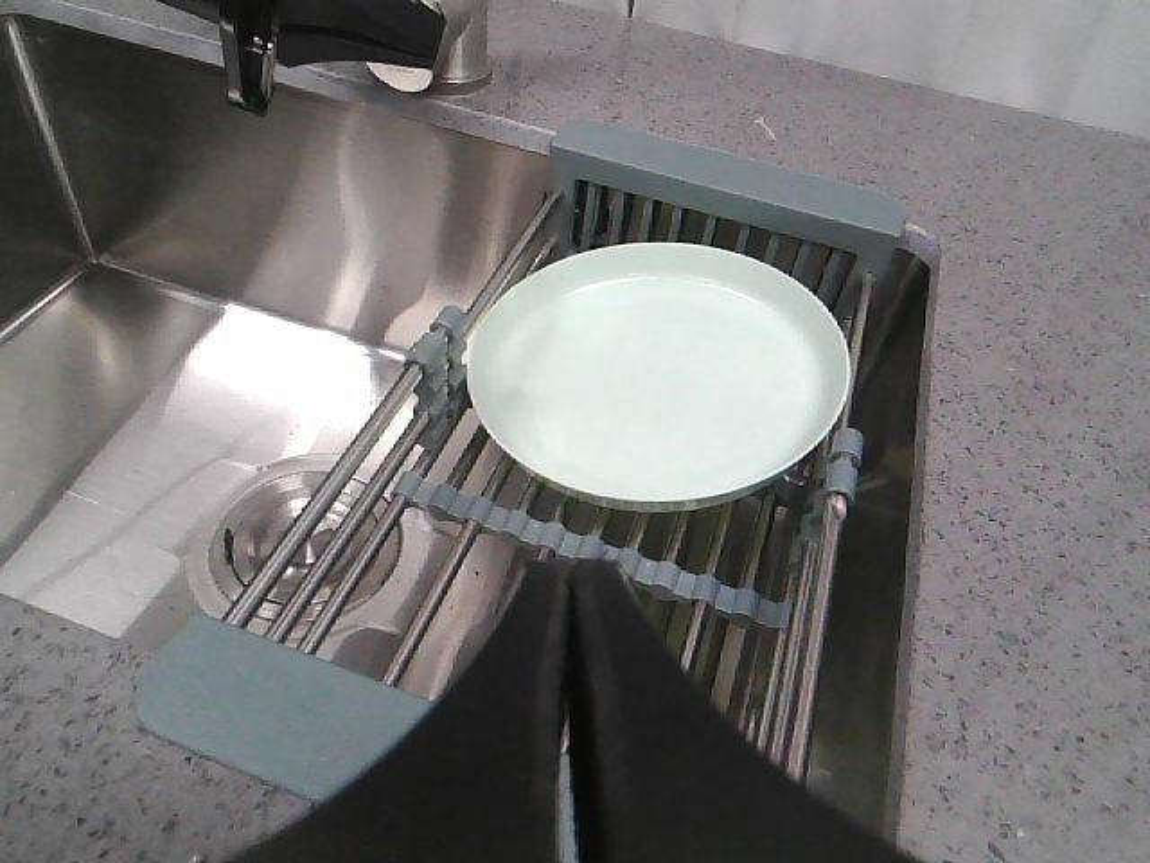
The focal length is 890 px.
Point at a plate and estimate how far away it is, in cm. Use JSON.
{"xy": [653, 376], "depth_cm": 43.0}
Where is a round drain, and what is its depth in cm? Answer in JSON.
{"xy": [245, 538], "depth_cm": 50.3}
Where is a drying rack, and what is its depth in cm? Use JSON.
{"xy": [744, 630], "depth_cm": 31.6}
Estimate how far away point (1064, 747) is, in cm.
25.6
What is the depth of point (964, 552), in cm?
30.4
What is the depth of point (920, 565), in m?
0.298
